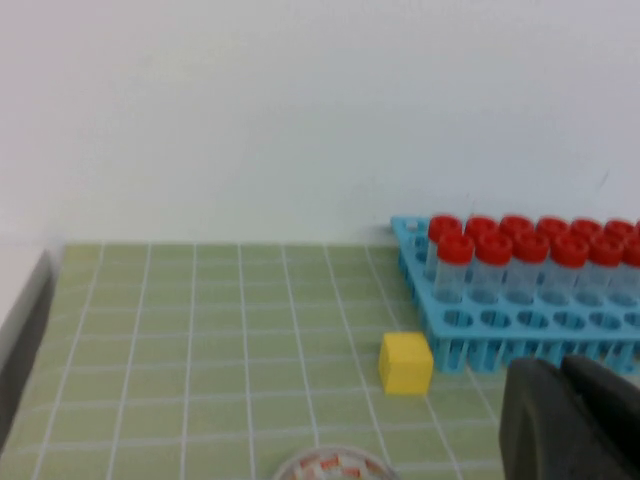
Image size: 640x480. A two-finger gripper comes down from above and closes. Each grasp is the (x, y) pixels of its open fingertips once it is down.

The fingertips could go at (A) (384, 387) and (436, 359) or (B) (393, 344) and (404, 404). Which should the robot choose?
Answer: B

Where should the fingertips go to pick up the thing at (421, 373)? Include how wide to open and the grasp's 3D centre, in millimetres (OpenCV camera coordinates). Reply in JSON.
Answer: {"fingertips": [[368, 372], [437, 372]], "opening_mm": 58, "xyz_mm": [67, 105, 504]}

